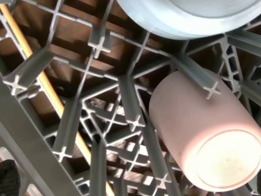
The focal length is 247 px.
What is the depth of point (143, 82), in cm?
23.8
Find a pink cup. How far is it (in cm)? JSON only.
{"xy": [209, 137], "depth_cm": 15.0}
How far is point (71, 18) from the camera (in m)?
0.199
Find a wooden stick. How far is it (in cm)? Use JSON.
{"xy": [51, 95], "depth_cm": 22.3}
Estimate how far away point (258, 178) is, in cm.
9.4
